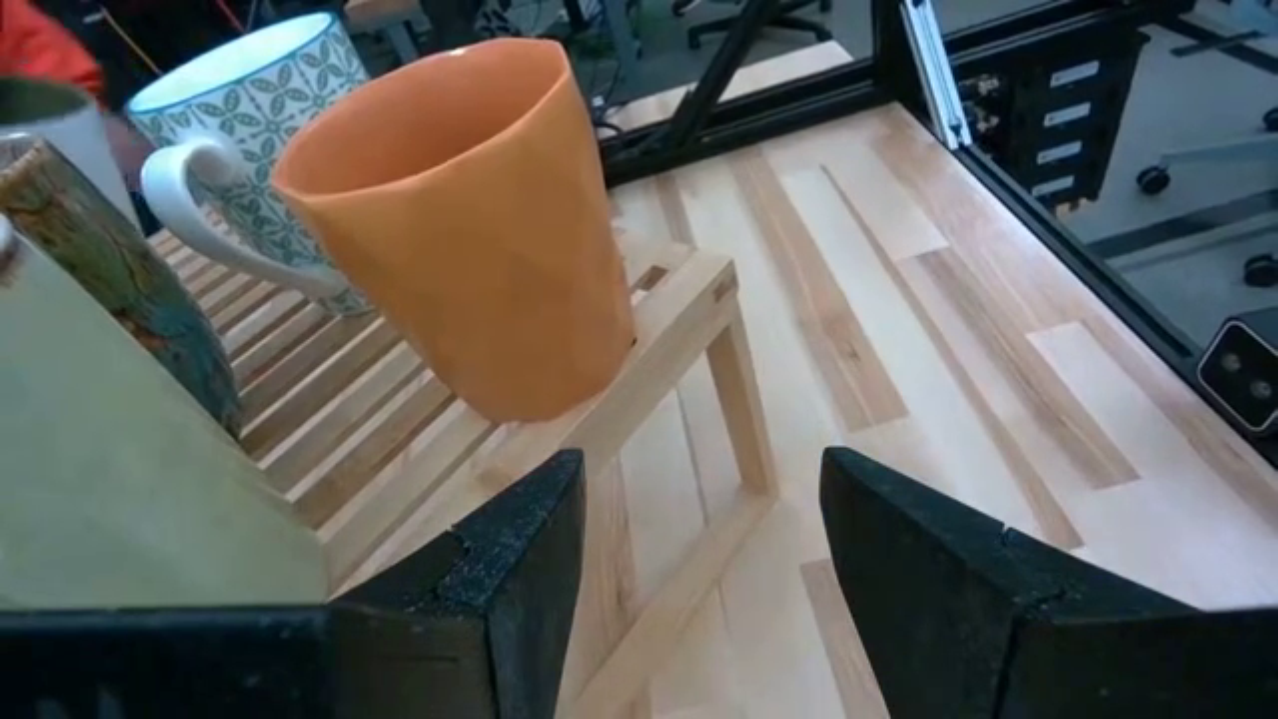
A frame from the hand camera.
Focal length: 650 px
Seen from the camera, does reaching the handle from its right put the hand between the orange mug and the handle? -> yes
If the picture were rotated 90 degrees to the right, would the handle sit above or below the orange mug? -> above
